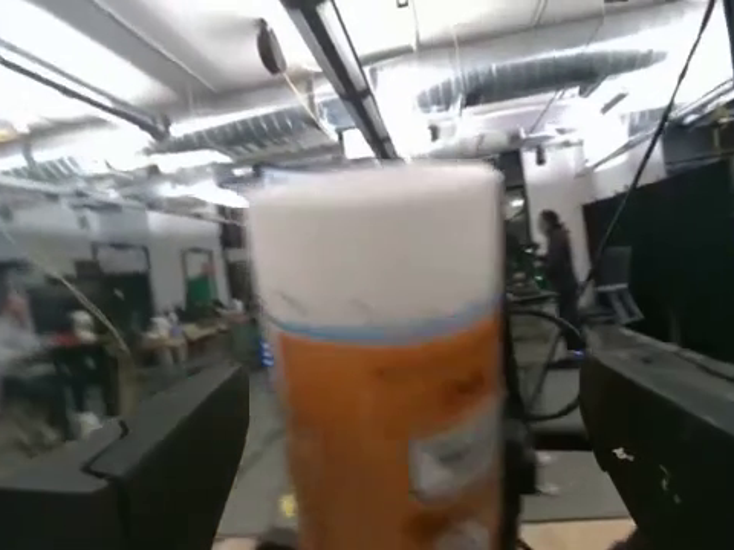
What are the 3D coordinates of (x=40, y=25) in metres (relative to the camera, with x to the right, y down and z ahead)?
(-2.140, -1.640, 3.216)

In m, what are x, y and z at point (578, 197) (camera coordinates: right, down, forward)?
(2.248, -0.819, 5.260)

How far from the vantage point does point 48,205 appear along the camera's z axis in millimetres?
4944

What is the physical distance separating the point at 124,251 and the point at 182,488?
226.38 inches

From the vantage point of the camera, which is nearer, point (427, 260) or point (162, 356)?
point (427, 260)

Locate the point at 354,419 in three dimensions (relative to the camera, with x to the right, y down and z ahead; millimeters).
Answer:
(-2, 24, 83)

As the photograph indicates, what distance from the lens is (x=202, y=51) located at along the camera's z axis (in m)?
3.747

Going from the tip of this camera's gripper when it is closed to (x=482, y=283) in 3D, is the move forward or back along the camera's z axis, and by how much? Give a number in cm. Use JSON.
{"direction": "back", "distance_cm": 2.8}

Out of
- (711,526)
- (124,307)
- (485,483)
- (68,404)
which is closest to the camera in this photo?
(711,526)

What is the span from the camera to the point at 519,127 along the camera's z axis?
506.6 cm

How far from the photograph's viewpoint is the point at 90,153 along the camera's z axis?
15.580 ft

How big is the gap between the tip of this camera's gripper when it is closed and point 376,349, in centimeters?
3.2

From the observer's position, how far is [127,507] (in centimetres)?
6.2

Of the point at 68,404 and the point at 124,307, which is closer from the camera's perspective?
the point at 68,404

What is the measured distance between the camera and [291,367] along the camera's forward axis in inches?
3.38

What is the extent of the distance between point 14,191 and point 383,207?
19.423 ft

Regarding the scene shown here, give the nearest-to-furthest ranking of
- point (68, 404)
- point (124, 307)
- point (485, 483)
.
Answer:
1. point (485, 483)
2. point (68, 404)
3. point (124, 307)

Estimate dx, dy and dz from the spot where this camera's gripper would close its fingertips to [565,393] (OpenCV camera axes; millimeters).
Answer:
(452, 256, 1039)

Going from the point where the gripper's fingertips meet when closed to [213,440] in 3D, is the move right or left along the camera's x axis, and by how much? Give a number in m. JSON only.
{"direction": "left", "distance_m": 0.036}

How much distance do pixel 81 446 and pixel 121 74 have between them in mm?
4549

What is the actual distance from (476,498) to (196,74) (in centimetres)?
455.7

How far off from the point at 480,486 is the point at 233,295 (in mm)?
5867

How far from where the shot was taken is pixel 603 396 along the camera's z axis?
0.094 metres

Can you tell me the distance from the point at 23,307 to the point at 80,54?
228.3 centimetres

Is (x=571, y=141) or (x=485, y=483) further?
(x=571, y=141)

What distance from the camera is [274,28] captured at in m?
3.622

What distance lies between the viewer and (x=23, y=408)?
4324mm
